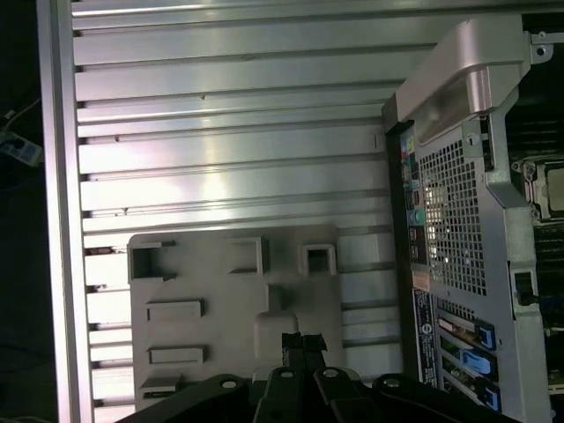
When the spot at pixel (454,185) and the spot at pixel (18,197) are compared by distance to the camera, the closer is the spot at pixel (454,185).
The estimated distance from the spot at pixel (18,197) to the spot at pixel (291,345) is 133cm.
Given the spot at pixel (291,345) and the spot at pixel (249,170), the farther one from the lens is the spot at pixel (249,170).
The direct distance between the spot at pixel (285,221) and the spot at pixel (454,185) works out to 17cm.
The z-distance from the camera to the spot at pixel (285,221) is 37cm.
